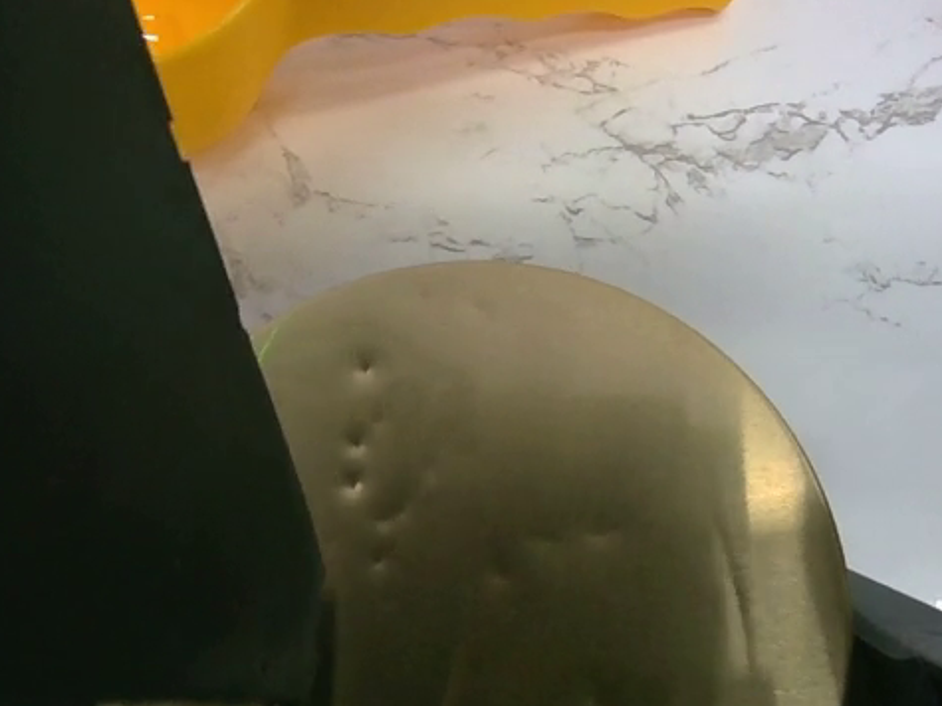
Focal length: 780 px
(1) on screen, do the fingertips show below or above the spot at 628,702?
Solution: above
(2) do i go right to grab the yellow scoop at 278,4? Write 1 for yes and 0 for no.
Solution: 0
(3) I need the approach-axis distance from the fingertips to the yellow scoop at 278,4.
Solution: 8.4 centimeters
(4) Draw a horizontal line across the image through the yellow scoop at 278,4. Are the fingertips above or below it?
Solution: below
